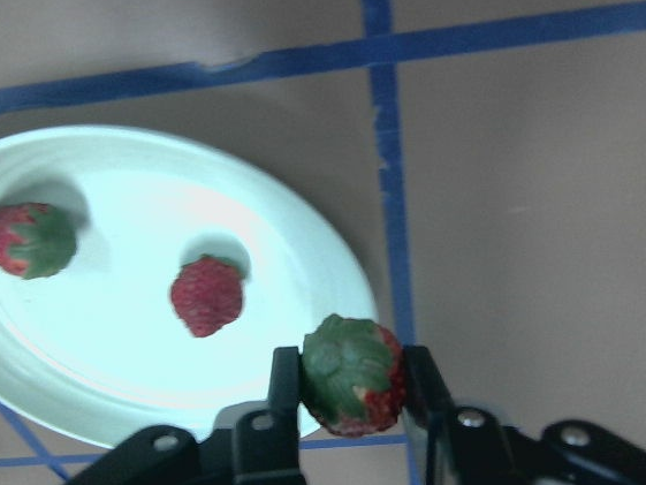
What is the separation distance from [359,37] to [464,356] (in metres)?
0.172

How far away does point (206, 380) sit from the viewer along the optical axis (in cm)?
28.1

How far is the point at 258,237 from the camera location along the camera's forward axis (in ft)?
0.731

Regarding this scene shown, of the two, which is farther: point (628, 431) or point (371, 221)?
point (628, 431)

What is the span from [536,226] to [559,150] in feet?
0.117

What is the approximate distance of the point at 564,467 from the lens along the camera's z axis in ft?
0.330

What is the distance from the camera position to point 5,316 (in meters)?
0.250

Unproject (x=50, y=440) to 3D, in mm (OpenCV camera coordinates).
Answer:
(-171, 124, 333)

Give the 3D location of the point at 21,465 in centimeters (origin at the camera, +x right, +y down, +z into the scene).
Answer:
(-20.1, 14.9, 35.3)

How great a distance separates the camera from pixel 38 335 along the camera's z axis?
260 mm

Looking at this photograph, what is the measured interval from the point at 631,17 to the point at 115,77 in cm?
17.2

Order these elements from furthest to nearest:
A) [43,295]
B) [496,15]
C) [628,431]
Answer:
[628,431]
[43,295]
[496,15]

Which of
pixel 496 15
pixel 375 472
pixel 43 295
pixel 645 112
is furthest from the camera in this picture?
pixel 375 472

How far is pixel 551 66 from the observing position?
0.184 metres

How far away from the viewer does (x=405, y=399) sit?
146 mm

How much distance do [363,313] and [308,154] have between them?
7.1 centimetres

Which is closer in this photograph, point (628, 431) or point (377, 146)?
point (377, 146)

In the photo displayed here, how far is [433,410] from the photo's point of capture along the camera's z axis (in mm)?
119

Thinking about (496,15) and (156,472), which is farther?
(496,15)

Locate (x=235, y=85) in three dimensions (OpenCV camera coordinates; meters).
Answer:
(-0.031, -0.055, 0.189)

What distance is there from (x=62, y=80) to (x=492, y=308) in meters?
0.204

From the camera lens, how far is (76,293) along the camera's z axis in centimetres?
24.5

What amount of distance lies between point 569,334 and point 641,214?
73 millimetres
